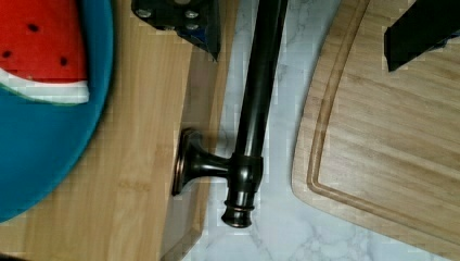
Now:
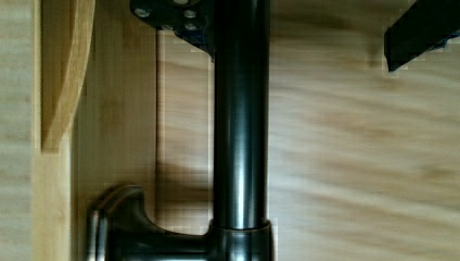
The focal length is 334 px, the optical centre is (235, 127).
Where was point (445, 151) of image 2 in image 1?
out of view
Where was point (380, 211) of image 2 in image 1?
out of view
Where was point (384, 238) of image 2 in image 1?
out of view
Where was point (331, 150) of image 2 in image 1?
out of view
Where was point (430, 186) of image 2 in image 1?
out of view
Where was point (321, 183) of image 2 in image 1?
out of view
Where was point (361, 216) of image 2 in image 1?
out of view
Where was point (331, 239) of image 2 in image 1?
out of view
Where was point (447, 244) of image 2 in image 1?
out of view
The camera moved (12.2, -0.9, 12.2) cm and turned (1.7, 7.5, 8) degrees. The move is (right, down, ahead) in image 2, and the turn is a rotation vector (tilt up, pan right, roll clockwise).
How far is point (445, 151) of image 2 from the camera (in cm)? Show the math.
In image 1: out of view, so can't triangulate
Depth ≈ 19.7 cm
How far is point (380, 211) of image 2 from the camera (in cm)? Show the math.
In image 1: out of view, so can't triangulate
Depth ≈ 19.9 cm
